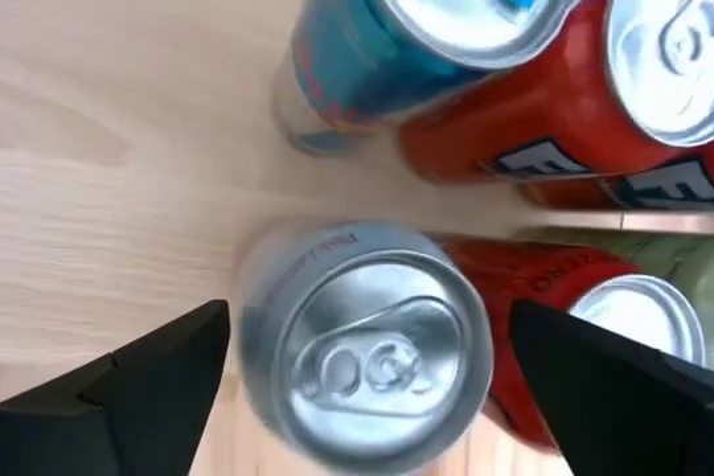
how do i move the hand so it points straight at the slim can seen at column 368, row 343, left/right and up/down
I need it in millimetres. Roughly is fine. Positive means right and down.
[-3, +3]
Still short of the red can seen at column 615, row 103 after the jaws advance 10 mm straight ahead? Answer yes or no.
Yes.
vertical gripper-frame offset to the red can seen at column 615, row 103, in millimetres? Roughly is fine. Use signs: + is down.
-50
Determine the left-right offset of the green can seen at column 709, row 263 from the fingertips. I need it in millimetres. Roughly is fine. Use signs: + is right.
+113
The red can seen at column 615, row 103 sits on which side of the fingers, left or right?
right
